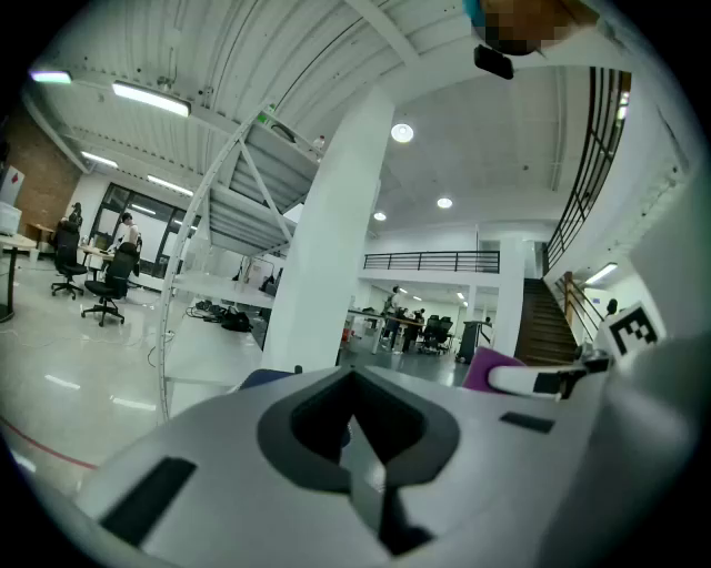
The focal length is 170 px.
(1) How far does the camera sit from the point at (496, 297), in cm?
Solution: The camera is 423.1 centimetres from the point at (496, 297).
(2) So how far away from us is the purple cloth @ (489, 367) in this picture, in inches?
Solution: I'd say 5.7 inches.
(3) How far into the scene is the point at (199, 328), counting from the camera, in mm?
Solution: Close to 968 millimetres.
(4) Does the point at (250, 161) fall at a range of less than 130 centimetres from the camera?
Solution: Yes.
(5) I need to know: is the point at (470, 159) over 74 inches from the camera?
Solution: Yes.
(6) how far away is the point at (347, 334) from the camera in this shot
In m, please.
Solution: That's 3.349 metres.
